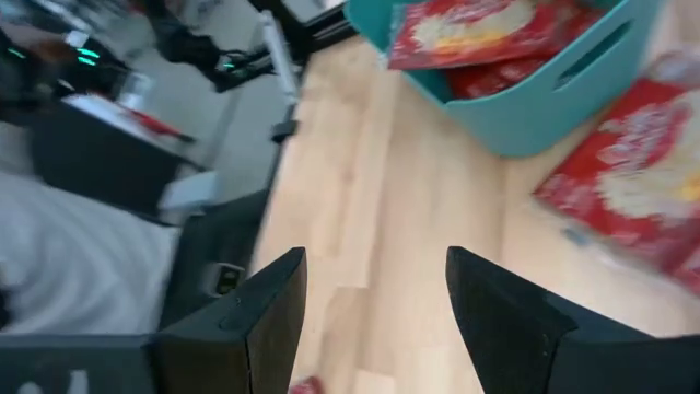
Compared with the packet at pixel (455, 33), the popcorn bag at pixel (623, 186) sits to the right in the photo.
In order to be centred horizontally, the teal basket at pixel (523, 118) would have to be shifted to the left.
In image terms, the vertical direction the packet must move to reach the popcorn bag at pixel (623, 186) is down.
